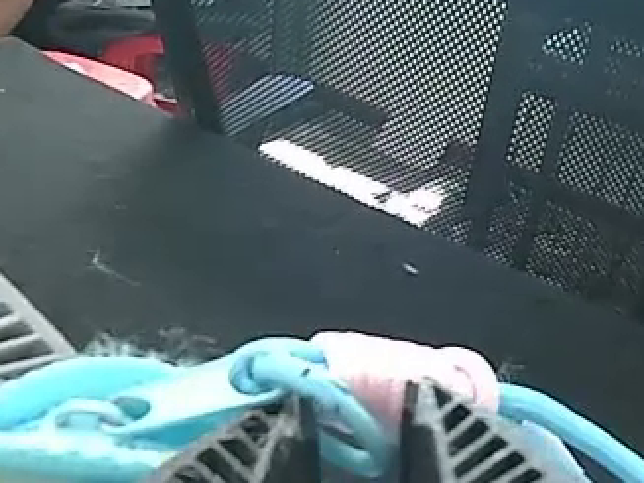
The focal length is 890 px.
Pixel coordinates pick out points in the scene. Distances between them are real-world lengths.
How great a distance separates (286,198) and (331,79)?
0.093 m

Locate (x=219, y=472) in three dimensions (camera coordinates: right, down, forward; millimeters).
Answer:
(-13, 29, 113)

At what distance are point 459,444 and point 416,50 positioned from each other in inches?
18.30

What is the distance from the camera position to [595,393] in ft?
1.432

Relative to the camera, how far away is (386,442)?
0.425 ft

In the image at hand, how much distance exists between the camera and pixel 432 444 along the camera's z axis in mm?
119

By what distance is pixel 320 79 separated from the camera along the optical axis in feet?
1.989

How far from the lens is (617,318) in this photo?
494 mm

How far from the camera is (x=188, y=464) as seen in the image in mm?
112

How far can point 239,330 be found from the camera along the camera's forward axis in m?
0.448

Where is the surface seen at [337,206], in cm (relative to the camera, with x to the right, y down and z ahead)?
(1.0, -2.3, 56.8)

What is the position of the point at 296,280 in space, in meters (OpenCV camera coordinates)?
(-0.014, 0.022, 0.492)

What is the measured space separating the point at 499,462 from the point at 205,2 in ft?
1.823

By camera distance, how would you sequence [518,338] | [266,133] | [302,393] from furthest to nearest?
[266,133] > [518,338] > [302,393]

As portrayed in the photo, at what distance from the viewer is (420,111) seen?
579 mm

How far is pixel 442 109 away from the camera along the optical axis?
0.570m

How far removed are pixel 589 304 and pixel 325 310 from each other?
0.507 feet

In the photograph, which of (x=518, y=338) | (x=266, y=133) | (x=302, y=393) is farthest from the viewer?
(x=266, y=133)

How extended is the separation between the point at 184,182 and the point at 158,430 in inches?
17.31

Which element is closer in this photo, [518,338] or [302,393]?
[302,393]

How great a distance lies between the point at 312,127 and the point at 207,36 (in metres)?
0.098

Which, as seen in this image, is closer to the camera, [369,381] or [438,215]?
[369,381]
